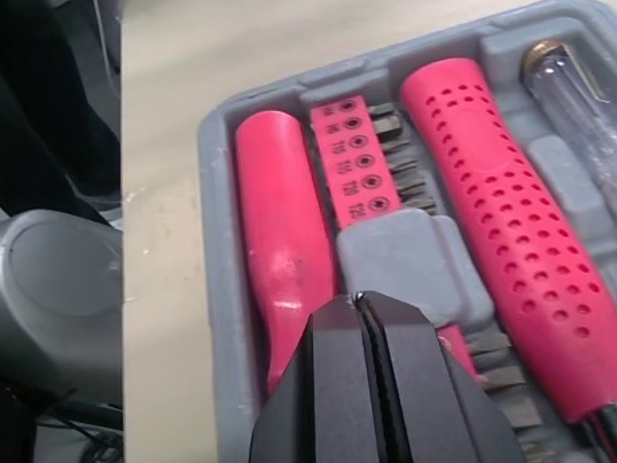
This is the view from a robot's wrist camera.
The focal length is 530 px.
The distance between the lens and the spot at pixel [134, 458] is 127 mm.
When the spot at pixel [470, 71] and the spot at pixel [390, 327] are compared by distance to the camera, the closer is the spot at pixel [390, 327].
In camera coordinates, the spot at pixel [458, 145] has a depth of 136 mm.
Of the spot at pixel [491, 127] and the spot at pixel [72, 236], the camera is farther from the spot at pixel [72, 236].
